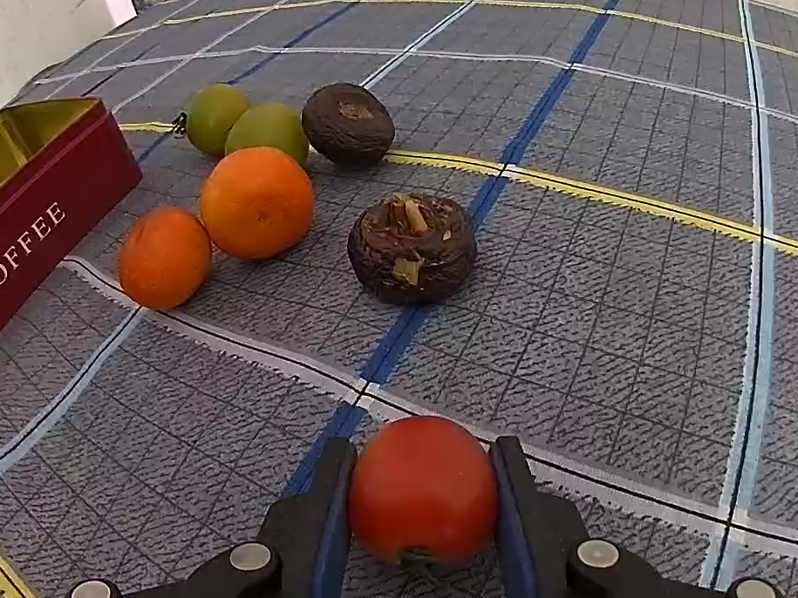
Prompt: Sweeping your gaze down the frame from its upper edge, which would you notice first, the yellow-green fruit at pixel (x=271, y=125) or the dark fruit at pixel (x=412, y=247)?
Response: The yellow-green fruit.

Prompt: Using screen coordinates where y increases downward, is the dy needed to move a cursor from the dark fruit at pixel (x=412, y=247) to the yellow-green fruit at pixel (x=271, y=125) positive or negative?
Response: Negative.

Prompt: If the yellow-green fruit at pixel (x=271, y=125) is struck on the side facing toward the dark fruit at pixel (x=412, y=247), which way does it get knocked from the camera's view, left or right?
Response: Left.

Prompt: Which way would a fan aimed from the dark fruit at pixel (x=412, y=247) at the yellow-green fruit at pixel (x=271, y=125) push the air, right or left as seen by the camera?
Response: Left.

